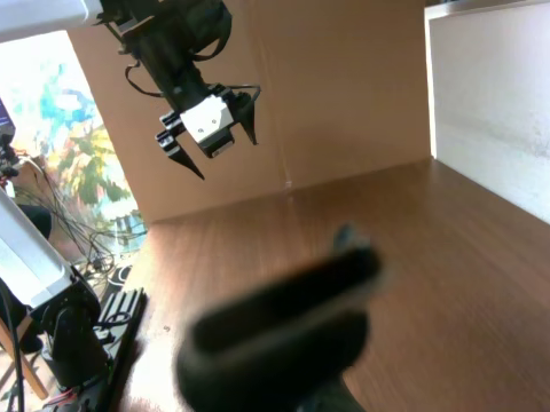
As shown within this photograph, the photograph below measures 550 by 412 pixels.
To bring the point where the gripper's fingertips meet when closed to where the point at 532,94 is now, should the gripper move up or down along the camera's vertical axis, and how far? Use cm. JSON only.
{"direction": "up", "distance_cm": 22.9}

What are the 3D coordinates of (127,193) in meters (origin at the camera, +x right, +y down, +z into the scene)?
(-1.039, -0.086, 2.688)

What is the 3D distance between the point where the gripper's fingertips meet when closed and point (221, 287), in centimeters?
60.5

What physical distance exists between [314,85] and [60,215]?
2.40 metres

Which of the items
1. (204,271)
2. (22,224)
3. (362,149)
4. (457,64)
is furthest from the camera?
(362,149)

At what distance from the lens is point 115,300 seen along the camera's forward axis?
2.243ft

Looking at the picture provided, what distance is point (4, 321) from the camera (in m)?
1.65

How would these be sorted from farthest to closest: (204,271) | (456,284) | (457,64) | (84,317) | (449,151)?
(449,151) > (457,64) > (204,271) > (456,284) > (84,317)

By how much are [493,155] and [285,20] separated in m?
0.56

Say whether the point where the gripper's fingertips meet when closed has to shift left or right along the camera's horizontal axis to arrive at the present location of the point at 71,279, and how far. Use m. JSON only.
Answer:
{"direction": "left", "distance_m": 0.251}

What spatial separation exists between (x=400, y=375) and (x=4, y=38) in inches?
22.06

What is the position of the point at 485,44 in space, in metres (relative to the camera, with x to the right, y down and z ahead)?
(0.417, -0.321, 0.711)

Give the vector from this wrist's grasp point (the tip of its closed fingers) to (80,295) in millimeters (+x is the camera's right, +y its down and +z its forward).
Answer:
(-242, 76, 371)

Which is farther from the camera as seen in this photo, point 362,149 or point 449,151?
point 362,149

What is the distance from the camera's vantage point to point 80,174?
2595 millimetres

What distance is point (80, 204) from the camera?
2677mm

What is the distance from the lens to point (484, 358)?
0.43 metres

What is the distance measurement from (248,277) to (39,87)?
7.689 feet

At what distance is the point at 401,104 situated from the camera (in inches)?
38.70

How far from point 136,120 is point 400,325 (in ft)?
2.49

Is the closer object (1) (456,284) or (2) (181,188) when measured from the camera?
(1) (456,284)

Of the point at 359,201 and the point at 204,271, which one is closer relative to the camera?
the point at 204,271

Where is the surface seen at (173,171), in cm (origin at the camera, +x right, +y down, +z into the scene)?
(-26.4, -9.2, 98.9)

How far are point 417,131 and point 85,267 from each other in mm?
2610

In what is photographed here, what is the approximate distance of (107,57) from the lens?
862 mm

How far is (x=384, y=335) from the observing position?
49.3 centimetres

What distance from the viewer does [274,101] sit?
3.093 ft
